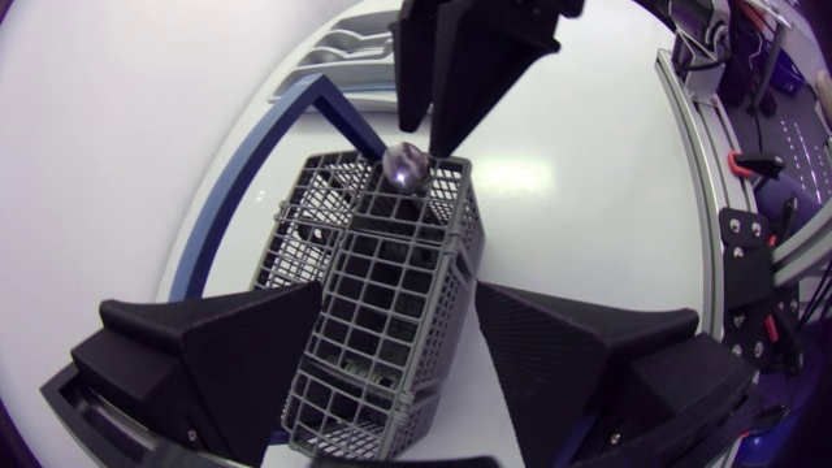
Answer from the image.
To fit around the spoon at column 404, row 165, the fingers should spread 1.2 in.
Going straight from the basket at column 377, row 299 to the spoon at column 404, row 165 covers 3.4 in.
